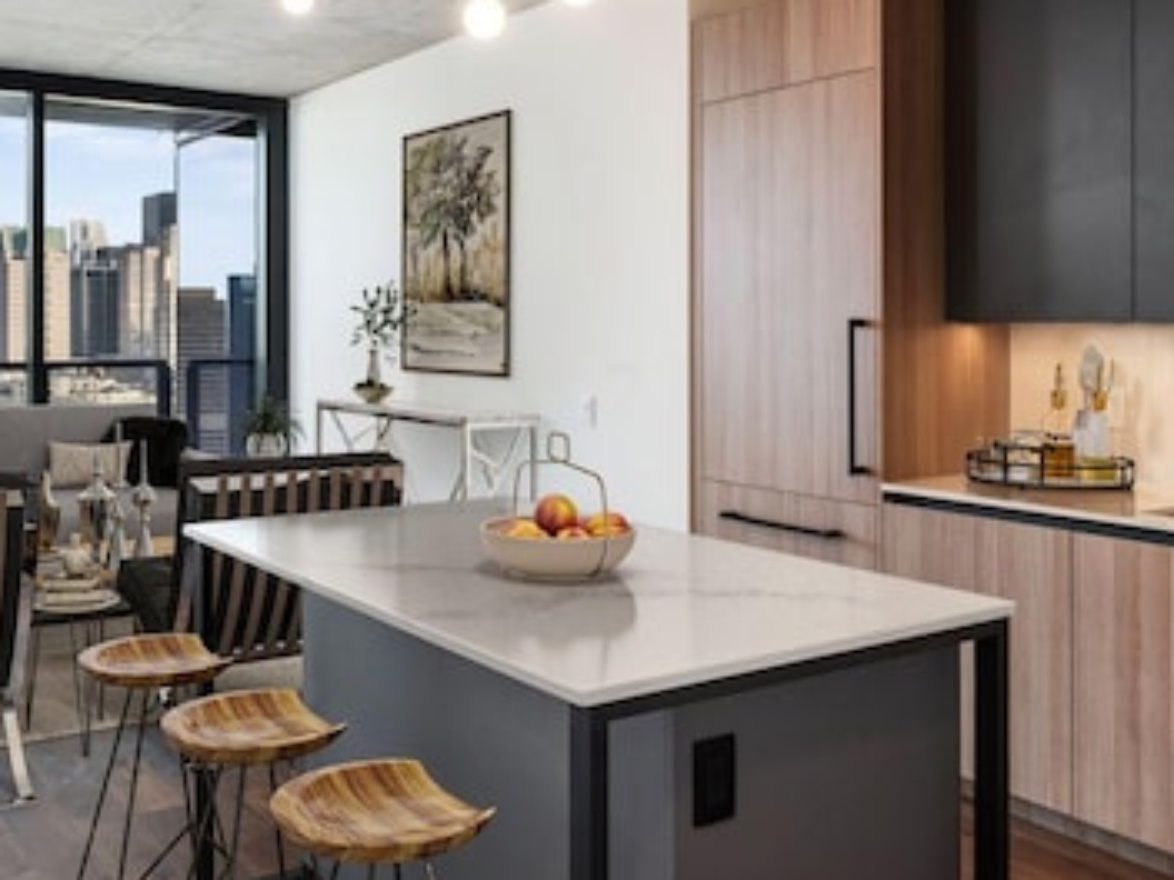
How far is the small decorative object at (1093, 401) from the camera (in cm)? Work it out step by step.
Edge pixels: (1093, 344), (1093, 457)
True size ≈ 32.1 cm
Apparent size = 457 - 344 = 113 px
Focal length ≈ 1280 px
Depth = focal length × true size / apparent size = 1280 × 32.1 / 113 = 363.6 cm
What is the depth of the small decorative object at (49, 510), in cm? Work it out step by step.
Edge pixels: (48, 473), (48, 550)
True size ≈ 29.2 cm
Apparent size = 550 - 473 = 77 px
Depth = focal length × true size / apparent size = 1280 × 29.2 / 77 = 485.4 cm
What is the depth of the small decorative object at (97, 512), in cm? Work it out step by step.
Edge pixels: (101, 458), (93, 562)
True size ≈ 34.4 cm
Apparent size = √((101 - 93)² + (562 - 458)²) = 104 px
Depth = focal length × true size / apparent size = 1280 × 34.4 / 104 = 423.4 cm
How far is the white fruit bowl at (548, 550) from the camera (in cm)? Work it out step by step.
Edge pixels: (480, 540), (629, 556)
True size ≈ 26.5 cm
Apparent size = √((629 - 480)² + (556 - 540)²) = 150 px
Depth = focal length × true size / apparent size = 1280 × 26.5 / 150 = 226.1 cm
